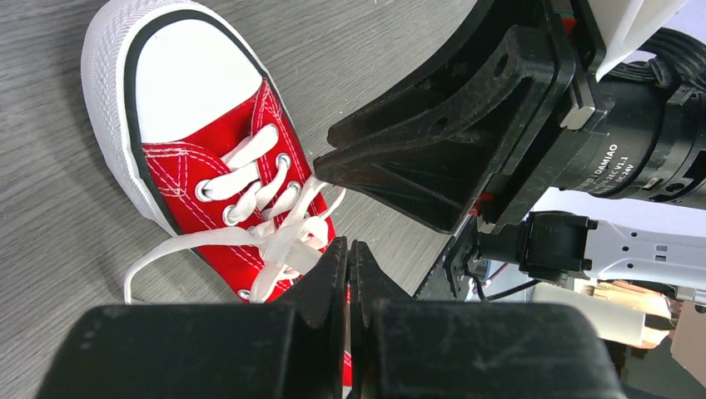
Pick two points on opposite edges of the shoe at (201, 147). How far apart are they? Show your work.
Actual size: about 8.7 cm
Opposite edges: (109, 166), (294, 130)
Apparent size = sqrt((294 - 109)^2 + (166 - 130)^2) = 188 px
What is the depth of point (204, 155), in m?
0.15
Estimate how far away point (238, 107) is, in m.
0.16
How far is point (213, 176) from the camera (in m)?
0.15
